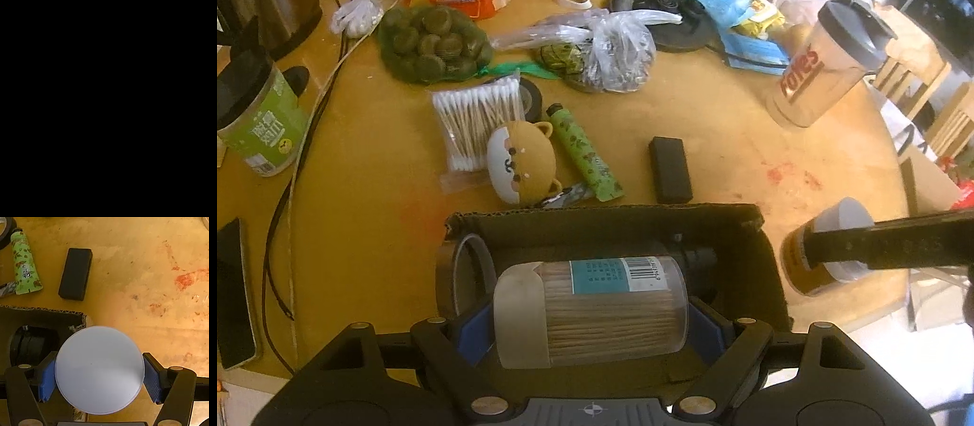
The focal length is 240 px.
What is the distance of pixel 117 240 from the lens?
1.038 feet

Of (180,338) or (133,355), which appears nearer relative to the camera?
(133,355)

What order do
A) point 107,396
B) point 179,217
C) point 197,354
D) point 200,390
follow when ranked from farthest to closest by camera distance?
1. point 179,217
2. point 197,354
3. point 107,396
4. point 200,390

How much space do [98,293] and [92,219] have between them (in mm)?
120

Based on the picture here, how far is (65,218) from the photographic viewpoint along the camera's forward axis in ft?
1.116

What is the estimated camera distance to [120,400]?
0.116m

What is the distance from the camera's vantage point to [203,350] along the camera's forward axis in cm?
26.7

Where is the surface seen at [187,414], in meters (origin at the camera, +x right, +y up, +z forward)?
(0.025, -0.028, 0.065)

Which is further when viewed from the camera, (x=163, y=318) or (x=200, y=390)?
(x=163, y=318)

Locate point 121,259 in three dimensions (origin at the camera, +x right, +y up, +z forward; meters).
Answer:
(0.023, 0.082, 0.309)

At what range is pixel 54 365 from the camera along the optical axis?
116mm

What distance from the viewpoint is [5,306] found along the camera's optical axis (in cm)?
23.6

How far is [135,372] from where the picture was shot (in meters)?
0.117

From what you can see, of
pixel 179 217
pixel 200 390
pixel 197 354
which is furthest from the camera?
pixel 179 217

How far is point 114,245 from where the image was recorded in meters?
0.316

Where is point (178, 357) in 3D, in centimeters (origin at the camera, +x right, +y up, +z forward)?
(8.7, -4.4, 27.1)

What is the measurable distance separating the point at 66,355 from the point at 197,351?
20.0 cm

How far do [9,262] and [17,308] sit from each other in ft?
0.469

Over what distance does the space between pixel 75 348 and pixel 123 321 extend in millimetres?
176

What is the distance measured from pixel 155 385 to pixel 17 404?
6.0 centimetres

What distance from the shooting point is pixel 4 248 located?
13.75 inches

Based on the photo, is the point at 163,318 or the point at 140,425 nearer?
the point at 140,425

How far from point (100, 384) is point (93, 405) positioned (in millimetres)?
12
